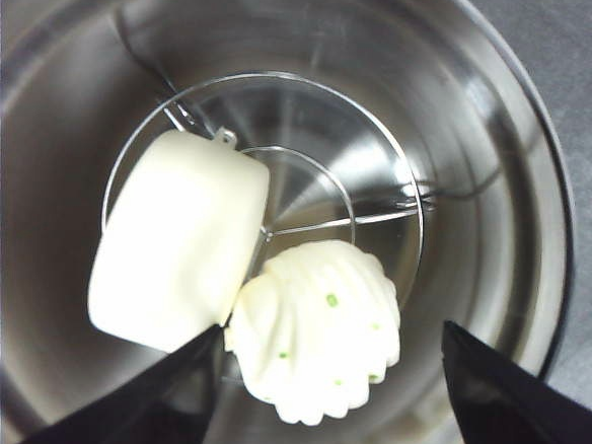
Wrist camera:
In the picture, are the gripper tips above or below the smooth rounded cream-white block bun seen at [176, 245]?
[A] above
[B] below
B
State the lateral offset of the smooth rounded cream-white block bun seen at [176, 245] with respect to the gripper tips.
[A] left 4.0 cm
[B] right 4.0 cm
A
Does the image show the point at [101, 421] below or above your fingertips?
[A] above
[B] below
B
